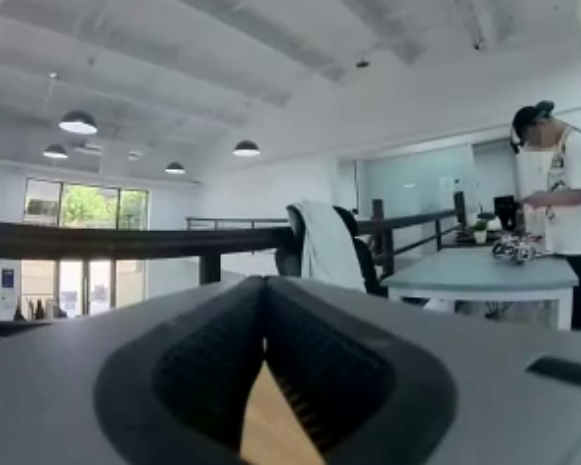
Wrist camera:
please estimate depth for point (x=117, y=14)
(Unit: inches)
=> approximately 107.4 in
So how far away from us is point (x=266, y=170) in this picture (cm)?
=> approximately 590.5 cm
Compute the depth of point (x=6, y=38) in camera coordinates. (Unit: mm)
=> approximately 2502 mm
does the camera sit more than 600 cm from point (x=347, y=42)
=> nope
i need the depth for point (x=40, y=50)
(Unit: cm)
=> approximately 294.6 cm
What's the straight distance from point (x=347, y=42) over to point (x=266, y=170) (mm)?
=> approximately 2956 mm
